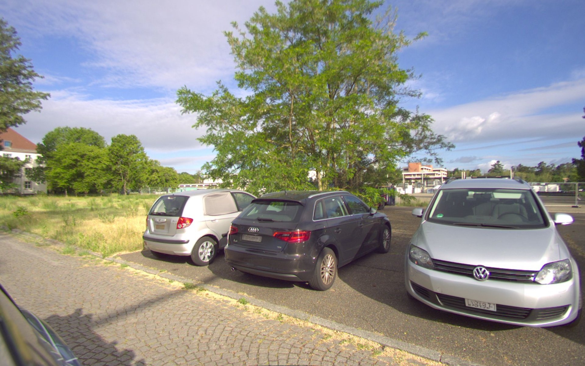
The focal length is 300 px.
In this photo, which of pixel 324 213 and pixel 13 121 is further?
pixel 13 121

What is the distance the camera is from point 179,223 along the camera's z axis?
565cm

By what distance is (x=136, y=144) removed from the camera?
57043 mm

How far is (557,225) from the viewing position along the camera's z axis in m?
3.46

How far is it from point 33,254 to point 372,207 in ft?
26.7

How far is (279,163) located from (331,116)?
2.56 meters

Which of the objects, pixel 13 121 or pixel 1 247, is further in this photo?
pixel 13 121

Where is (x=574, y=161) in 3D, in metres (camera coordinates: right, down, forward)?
(54.69, -3.79, 58.03)

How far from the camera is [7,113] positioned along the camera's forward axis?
4834cm

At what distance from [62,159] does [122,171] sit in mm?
17262

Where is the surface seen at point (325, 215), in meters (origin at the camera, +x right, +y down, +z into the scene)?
(0.57, 0.49, 4.61)

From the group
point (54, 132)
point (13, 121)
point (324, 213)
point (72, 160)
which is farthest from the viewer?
point (54, 132)

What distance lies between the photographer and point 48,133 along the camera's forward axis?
76.7 meters

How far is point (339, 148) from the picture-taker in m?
11.3

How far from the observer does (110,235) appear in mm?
8558

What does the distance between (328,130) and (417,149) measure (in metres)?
6.72

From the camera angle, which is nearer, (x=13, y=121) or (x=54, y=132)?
(x=13, y=121)

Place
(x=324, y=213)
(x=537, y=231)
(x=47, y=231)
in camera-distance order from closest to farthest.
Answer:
(x=537, y=231) < (x=324, y=213) < (x=47, y=231)

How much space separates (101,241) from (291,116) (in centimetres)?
694

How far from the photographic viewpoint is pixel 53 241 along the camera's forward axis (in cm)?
897

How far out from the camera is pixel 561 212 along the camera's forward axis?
12.3 ft

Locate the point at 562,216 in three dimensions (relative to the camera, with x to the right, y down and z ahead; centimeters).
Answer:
(336, 41, 372)

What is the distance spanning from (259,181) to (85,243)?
511 centimetres
